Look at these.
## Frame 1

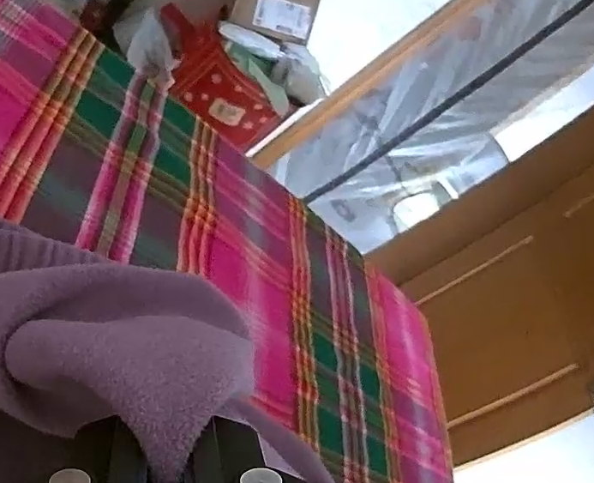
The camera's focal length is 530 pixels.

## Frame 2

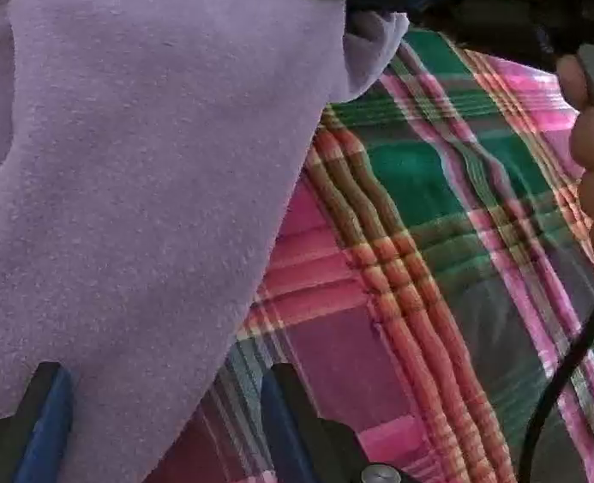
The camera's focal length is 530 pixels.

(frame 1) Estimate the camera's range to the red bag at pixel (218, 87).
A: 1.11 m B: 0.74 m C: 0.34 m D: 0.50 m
A

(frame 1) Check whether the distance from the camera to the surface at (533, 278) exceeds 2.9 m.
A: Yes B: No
B

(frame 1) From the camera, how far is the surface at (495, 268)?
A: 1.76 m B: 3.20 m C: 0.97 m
A

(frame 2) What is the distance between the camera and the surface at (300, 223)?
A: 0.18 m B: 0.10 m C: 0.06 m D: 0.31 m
A

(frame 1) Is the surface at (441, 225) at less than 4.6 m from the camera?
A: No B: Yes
B

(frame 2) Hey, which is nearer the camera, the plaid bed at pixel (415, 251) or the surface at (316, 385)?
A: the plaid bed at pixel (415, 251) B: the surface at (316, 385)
B

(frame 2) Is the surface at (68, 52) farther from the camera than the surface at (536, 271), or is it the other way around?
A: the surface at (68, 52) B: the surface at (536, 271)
B

